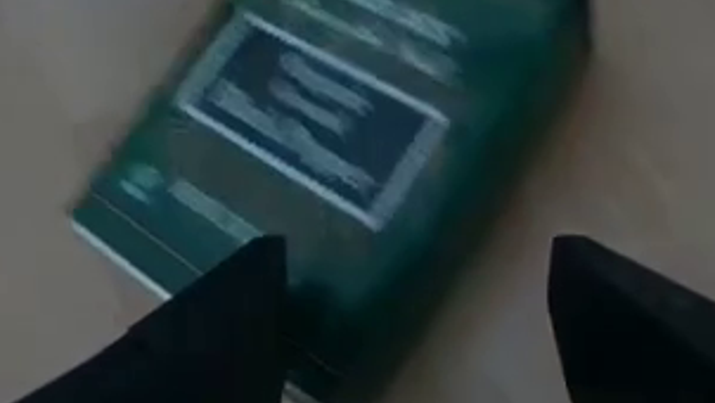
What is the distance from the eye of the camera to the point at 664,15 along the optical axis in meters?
0.143

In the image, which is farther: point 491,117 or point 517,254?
point 517,254

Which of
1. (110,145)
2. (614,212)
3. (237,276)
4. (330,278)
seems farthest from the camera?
(110,145)

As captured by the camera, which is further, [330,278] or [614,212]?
[614,212]

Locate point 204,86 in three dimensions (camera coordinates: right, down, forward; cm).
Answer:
(-2.6, -2.0, 13.1)

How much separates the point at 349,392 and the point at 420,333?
28mm

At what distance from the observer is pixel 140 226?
0.125 m

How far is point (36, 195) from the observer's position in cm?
17.3

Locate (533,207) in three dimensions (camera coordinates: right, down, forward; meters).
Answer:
(0.032, 0.001, 0.140)

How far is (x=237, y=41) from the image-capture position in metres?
0.132

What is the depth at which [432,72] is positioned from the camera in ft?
0.395

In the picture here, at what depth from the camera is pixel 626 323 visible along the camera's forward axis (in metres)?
0.083

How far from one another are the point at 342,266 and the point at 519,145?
0.035m

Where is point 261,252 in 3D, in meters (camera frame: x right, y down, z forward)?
(-0.012, 0.006, 0.099)

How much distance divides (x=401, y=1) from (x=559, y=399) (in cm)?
7.1

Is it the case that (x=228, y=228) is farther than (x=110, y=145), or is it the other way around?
(x=110, y=145)

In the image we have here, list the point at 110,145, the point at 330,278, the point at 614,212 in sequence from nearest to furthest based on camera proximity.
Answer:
the point at 330,278
the point at 614,212
the point at 110,145

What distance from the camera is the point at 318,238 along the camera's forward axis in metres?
0.117

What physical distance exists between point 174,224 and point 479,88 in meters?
0.053

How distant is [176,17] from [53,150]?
0.042 meters

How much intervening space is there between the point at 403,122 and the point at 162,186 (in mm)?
41

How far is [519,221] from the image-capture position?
14.0cm

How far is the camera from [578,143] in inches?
5.55
